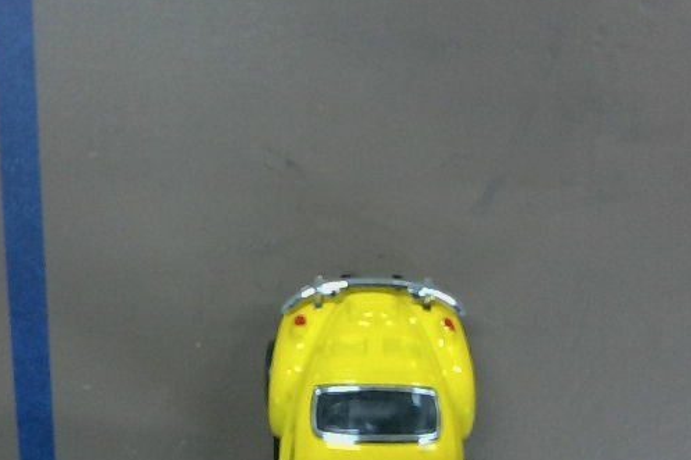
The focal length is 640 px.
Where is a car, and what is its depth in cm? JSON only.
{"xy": [370, 377], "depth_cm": 13.6}
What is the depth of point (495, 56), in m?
0.149
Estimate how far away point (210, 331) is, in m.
0.166
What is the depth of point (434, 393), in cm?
13.6
